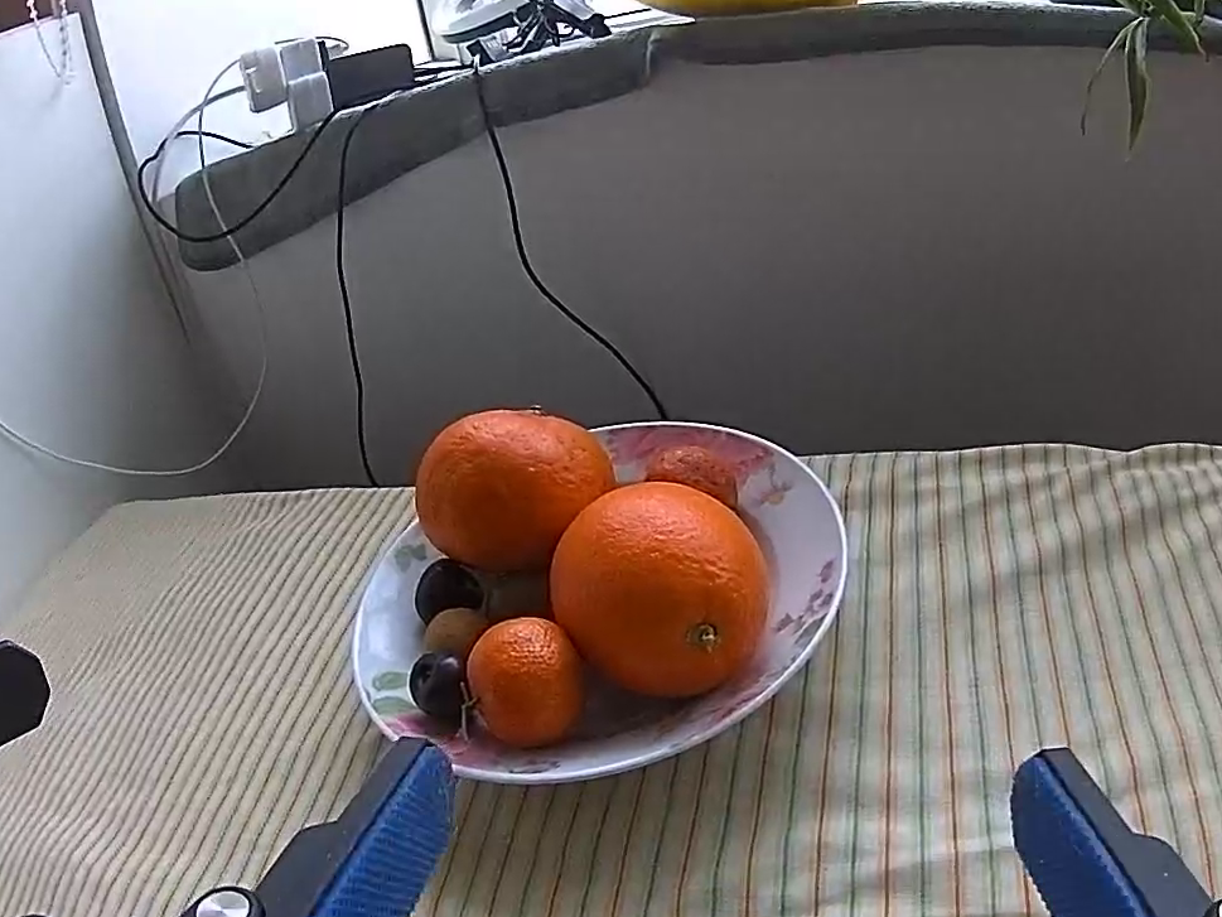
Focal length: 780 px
Is the width of the big orange @ x=660, y=579 shorter than 13 centimetres? (Y/N) Y
Which horizontal direction does the small dark fruit @ x=450, y=584 take toward the floral white plate @ x=786, y=505 in this image, right or left? right
Tell me whether the big orange @ x=660, y=579 is left or right of the small dark fruit @ x=450, y=584 in the image. right
